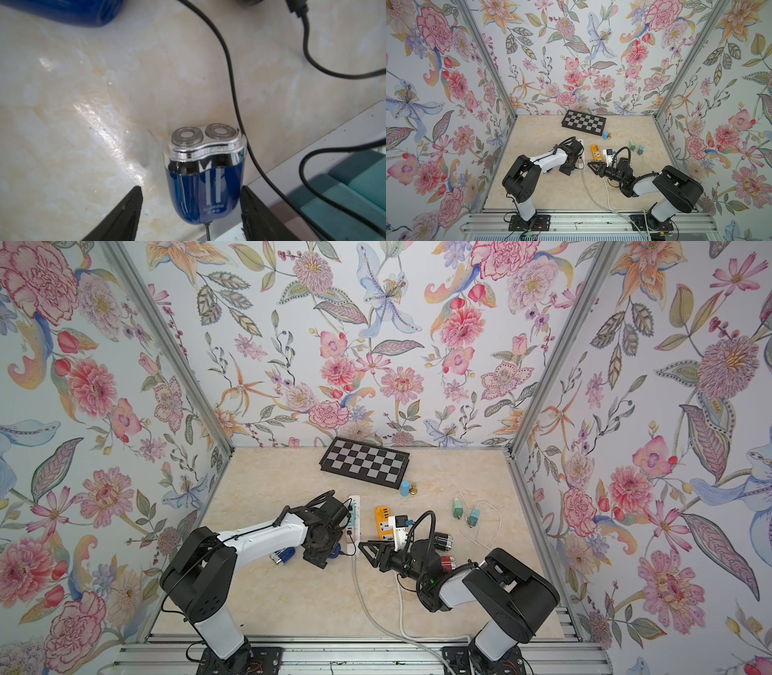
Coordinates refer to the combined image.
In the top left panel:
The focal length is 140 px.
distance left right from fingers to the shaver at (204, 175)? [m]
0.007 right
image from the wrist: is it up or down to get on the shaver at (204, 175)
up
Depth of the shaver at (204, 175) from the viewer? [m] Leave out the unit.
0.080
